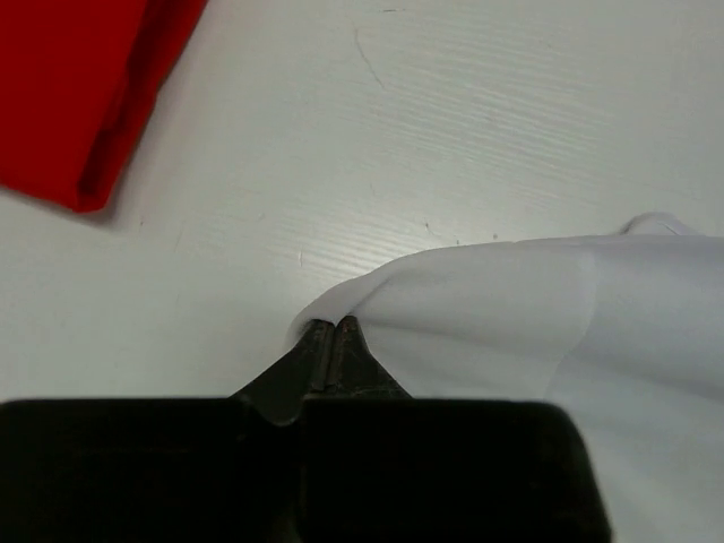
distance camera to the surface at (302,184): 9.9 inches
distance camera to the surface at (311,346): 4.4 inches
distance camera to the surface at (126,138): 9.5 inches
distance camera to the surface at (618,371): 8.5 inches
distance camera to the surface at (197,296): 9.7 inches
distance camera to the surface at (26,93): 8.2 inches
